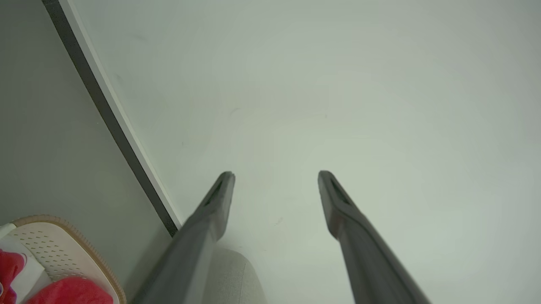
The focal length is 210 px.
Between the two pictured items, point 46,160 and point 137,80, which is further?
point 137,80

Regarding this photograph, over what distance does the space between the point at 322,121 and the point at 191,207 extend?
542 millimetres

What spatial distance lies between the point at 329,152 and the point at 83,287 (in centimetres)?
63.6

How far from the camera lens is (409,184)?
66.0 centimetres

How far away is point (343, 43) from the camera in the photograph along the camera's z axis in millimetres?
465

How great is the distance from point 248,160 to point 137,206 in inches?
15.90

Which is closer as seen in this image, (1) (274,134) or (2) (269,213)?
(1) (274,134)

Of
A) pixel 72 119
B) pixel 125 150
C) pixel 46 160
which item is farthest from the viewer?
pixel 125 150

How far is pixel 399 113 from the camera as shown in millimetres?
543

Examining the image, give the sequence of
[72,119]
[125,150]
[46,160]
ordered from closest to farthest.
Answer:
[46,160] < [72,119] < [125,150]

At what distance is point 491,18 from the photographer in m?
0.421

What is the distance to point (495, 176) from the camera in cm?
62.6

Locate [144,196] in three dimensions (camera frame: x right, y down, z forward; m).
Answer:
(-0.434, 0.125, 0.704)

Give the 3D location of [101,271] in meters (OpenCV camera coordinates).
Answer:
(-0.323, 0.212, 0.377)

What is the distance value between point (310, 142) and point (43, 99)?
645 millimetres

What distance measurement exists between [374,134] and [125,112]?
0.704m

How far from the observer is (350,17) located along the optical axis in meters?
0.439

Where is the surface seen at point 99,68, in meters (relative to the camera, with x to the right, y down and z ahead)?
(-0.430, -0.235, 0.501)

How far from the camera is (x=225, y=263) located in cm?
64.6

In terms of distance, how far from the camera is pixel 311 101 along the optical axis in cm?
53.5

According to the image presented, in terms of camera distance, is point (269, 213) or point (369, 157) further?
point (269, 213)

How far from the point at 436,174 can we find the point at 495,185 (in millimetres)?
225

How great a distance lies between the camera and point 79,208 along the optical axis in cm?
48.1
